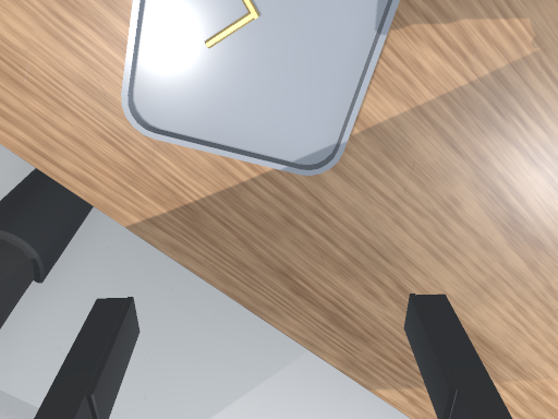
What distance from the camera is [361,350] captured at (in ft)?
1.883

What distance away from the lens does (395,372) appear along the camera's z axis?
1.953 ft

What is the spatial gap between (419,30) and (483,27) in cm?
5.7

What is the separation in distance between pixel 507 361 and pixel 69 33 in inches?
24.70

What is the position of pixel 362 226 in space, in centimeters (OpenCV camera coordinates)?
(8.9, 1.8, 48.7)

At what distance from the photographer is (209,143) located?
1.402 ft

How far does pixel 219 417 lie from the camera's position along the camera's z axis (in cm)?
53.0

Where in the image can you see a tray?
(254,76)

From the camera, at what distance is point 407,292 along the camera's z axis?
20.99 inches

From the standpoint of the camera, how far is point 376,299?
536mm

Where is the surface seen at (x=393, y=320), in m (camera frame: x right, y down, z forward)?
(0.140, 0.135, 0.552)

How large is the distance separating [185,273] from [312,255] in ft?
0.842

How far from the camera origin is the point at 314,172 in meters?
0.437

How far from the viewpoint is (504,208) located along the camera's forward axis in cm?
48.5

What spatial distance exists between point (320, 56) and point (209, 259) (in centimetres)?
24.1

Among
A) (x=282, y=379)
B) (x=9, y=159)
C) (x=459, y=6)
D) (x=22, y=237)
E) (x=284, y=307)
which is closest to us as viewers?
(x=459, y=6)

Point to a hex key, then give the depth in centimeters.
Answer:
[234, 25], 37.8 centimeters

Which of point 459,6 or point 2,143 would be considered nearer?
point 459,6

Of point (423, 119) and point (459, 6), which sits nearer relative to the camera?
point (459, 6)
